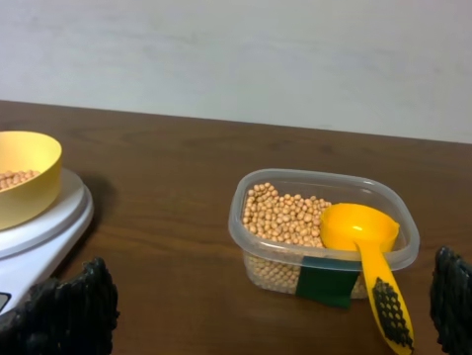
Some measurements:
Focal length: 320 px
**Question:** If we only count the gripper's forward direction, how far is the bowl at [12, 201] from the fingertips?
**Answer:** 15.3 cm

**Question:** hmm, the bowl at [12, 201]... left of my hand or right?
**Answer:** Left

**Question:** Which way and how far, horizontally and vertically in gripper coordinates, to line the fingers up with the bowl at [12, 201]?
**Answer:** 20.7 cm left and 5.5 cm down

